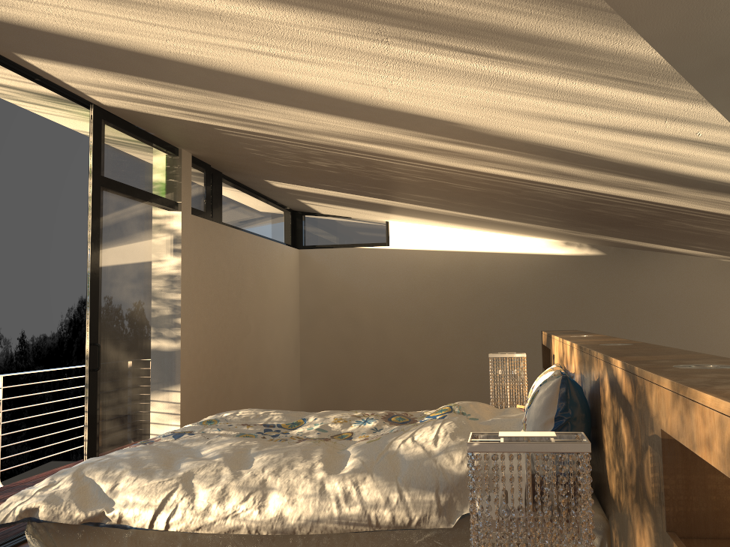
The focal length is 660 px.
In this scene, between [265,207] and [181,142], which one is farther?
[265,207]

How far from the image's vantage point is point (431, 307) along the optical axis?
779 centimetres

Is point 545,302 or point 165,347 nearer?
point 165,347

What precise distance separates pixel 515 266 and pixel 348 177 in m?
2.94

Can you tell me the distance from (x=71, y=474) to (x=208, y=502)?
0.56 meters

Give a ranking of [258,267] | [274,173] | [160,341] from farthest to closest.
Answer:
[258,267] → [274,173] → [160,341]

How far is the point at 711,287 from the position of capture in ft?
23.5

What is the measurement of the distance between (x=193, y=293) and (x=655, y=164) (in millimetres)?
3588

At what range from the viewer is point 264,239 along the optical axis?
23.1 ft

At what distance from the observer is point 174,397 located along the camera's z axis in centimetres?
516

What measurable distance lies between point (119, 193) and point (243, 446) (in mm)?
2457

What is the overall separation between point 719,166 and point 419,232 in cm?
458

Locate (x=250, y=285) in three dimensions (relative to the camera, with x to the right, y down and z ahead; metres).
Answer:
(-1.11, 0.12, 6.63)

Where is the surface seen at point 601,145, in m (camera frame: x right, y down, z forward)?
(1.26, -0.68, 3.45)

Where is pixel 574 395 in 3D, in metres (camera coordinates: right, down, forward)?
(0.71, 0.41, 2.21)

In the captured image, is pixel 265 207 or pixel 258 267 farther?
pixel 265 207

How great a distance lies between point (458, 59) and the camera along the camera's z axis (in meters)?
2.58

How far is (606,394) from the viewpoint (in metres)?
2.06

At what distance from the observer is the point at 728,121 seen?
2781 mm

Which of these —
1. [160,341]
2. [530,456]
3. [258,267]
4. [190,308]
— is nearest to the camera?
[530,456]

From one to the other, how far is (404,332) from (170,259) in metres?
3.41

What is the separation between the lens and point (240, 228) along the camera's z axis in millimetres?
6647

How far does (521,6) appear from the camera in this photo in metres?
2.05
